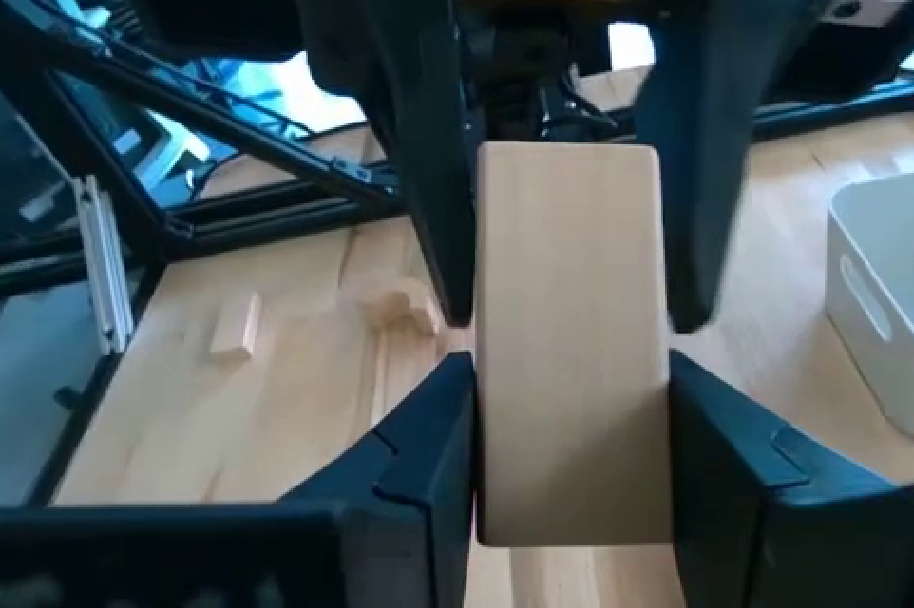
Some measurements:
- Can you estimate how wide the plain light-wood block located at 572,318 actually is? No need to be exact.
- 0.03 meters.
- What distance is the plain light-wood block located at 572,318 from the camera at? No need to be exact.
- 0.09 meters.
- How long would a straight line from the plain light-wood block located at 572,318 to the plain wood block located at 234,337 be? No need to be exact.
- 0.45 meters.
